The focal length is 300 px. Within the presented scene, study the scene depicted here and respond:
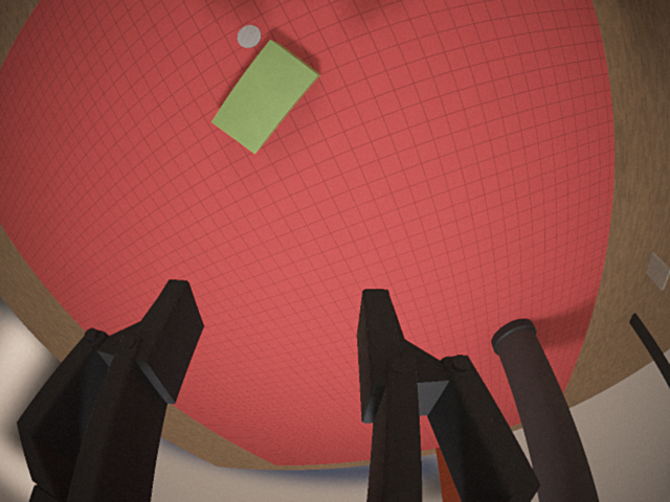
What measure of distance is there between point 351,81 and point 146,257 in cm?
38.0

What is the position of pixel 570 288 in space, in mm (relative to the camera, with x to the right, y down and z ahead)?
(413, 65, 409)

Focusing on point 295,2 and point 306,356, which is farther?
point 306,356

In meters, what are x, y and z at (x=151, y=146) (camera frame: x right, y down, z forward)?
(-0.223, -0.127, 0.301)

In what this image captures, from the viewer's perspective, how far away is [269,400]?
0.623m

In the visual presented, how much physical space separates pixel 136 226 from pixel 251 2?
0.329 meters

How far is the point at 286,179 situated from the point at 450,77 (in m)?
0.210

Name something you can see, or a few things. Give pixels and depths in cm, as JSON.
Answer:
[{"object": "coin", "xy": [249, 36], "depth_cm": 23.4}, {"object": "block", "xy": [265, 95], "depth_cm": 24.2}]

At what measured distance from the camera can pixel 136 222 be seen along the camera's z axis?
1.187ft

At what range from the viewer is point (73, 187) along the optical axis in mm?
328

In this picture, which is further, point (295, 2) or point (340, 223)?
point (340, 223)

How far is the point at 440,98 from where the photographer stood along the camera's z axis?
0.268 metres

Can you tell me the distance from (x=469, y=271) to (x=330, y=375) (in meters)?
0.331

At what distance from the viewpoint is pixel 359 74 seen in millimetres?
259

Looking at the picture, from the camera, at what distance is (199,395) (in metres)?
0.647

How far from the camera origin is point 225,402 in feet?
2.138

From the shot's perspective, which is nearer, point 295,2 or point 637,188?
point 295,2

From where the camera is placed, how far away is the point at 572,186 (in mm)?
308
